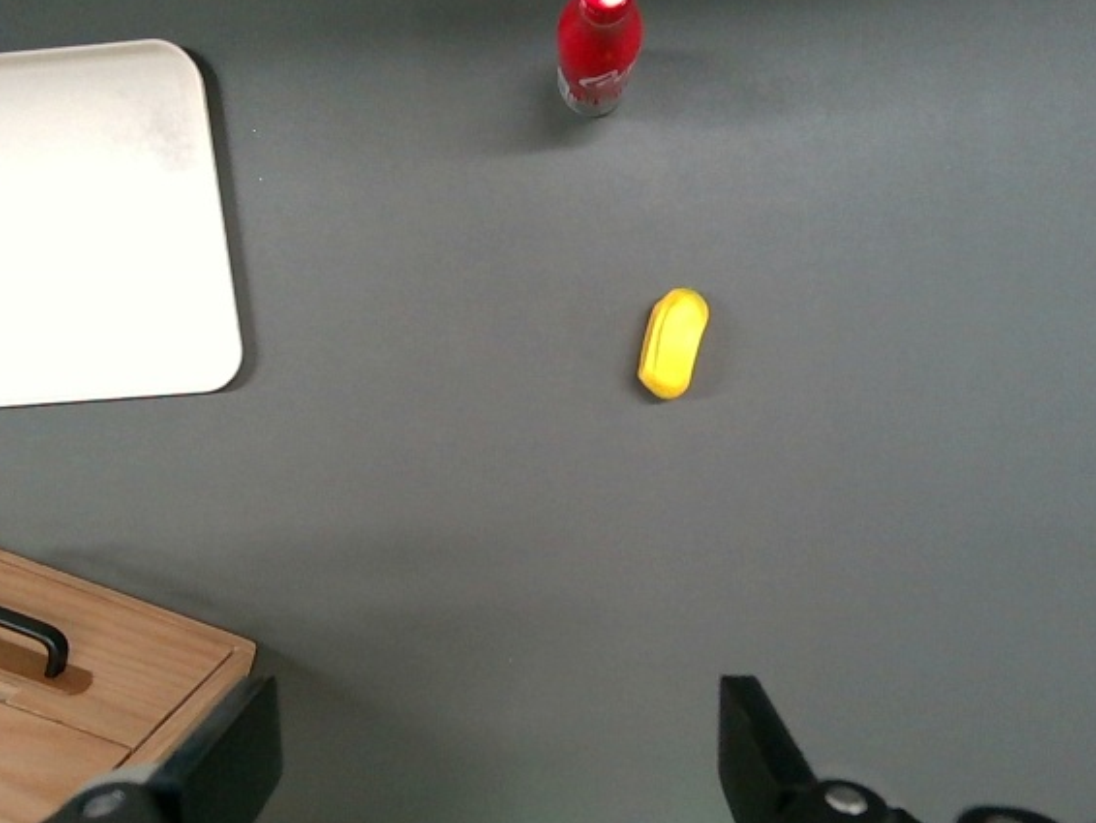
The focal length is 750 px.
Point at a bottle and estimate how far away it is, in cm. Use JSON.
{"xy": [599, 22], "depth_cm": 41.5}
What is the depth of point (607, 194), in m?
0.571
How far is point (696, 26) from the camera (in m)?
0.547
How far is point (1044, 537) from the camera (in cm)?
61.7
